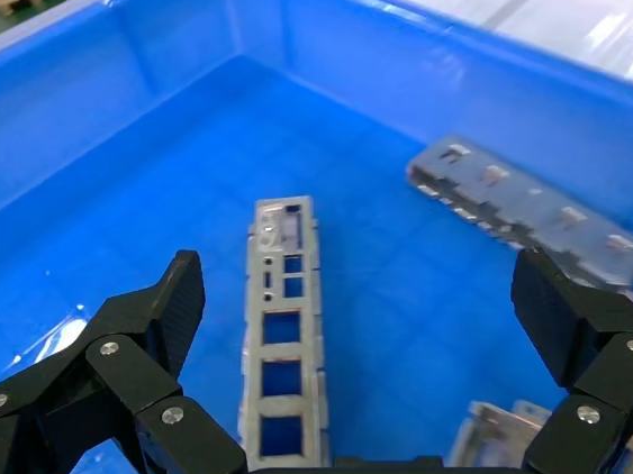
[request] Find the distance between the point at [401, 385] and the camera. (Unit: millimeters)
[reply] approx. 201 millimeters
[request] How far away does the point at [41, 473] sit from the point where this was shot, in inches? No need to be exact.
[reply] approx. 4 inches
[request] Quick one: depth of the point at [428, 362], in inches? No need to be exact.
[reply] approx. 8 inches
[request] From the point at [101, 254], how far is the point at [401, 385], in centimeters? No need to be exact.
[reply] approx. 16 centimeters
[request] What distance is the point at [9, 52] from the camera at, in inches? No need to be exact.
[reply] approx. 10 inches
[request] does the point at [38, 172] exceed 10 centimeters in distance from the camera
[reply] yes
